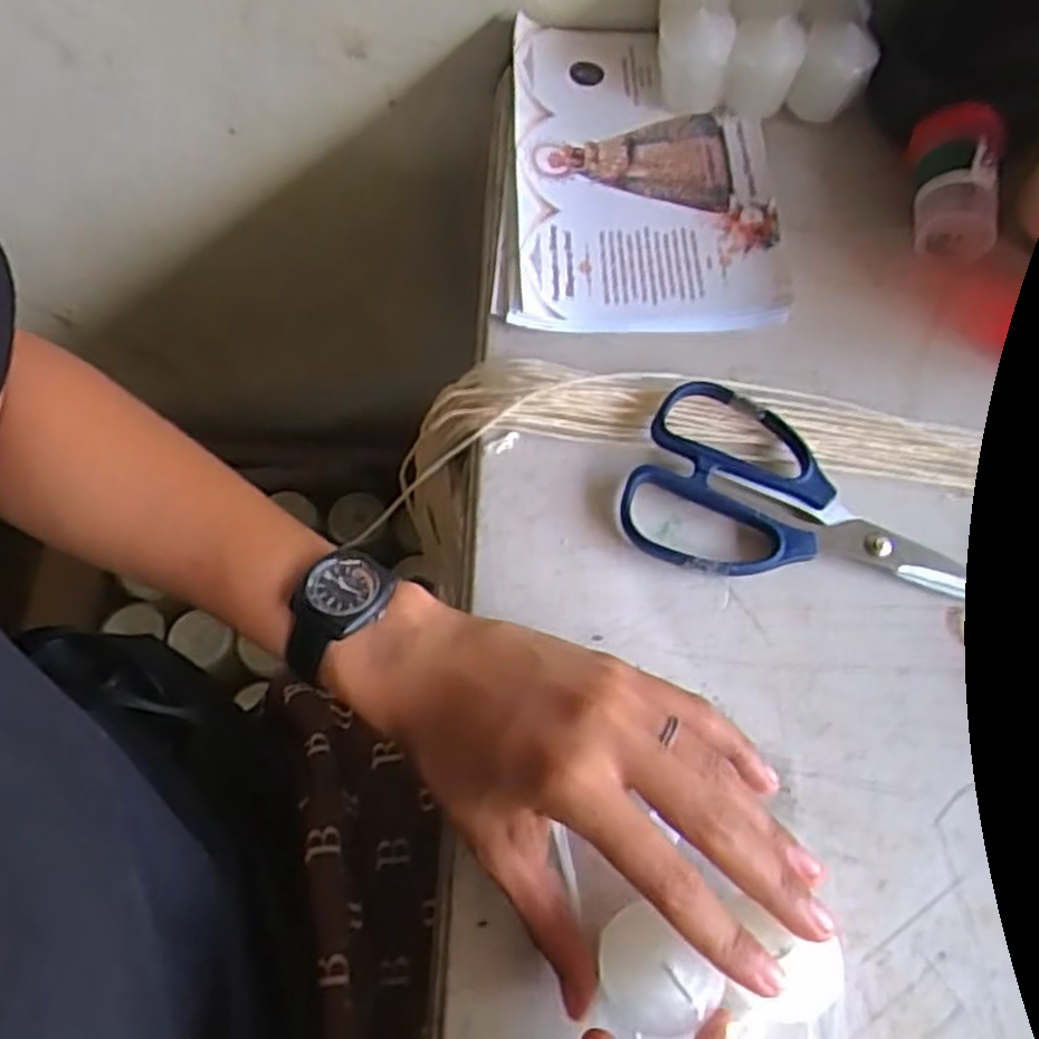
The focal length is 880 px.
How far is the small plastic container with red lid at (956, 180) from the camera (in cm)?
44.7
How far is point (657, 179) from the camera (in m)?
0.47
